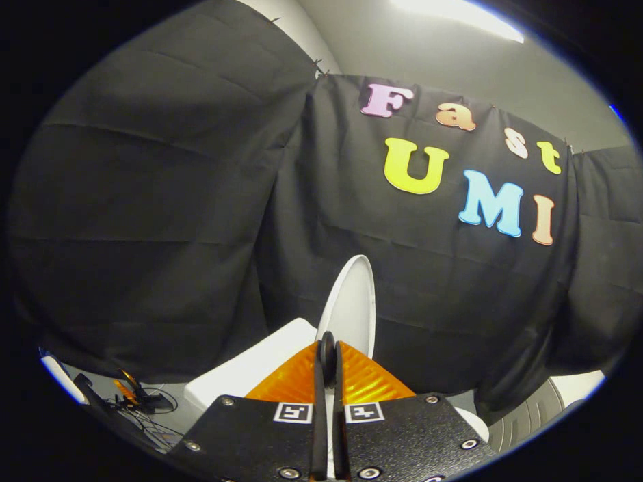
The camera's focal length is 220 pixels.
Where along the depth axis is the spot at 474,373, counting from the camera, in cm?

77.6 cm

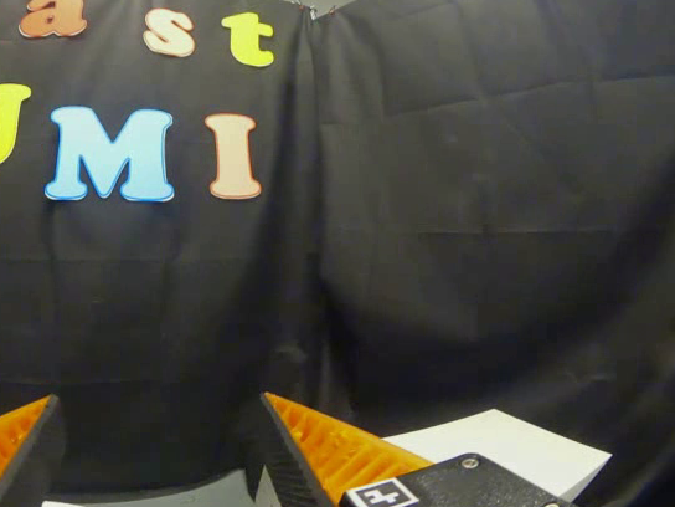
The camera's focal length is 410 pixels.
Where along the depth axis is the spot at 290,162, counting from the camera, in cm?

122.2 cm

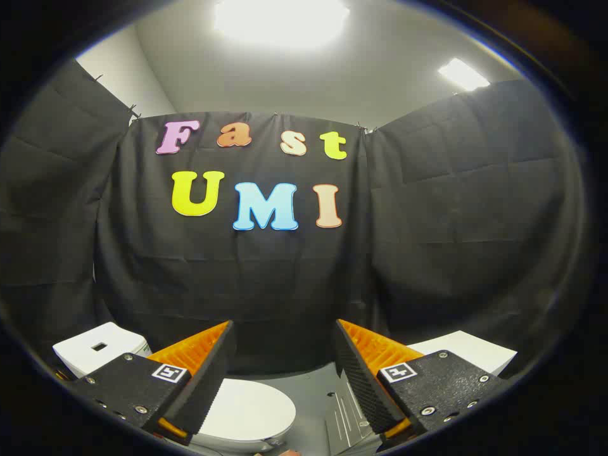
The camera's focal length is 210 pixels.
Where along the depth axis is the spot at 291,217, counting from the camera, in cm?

113.3 cm

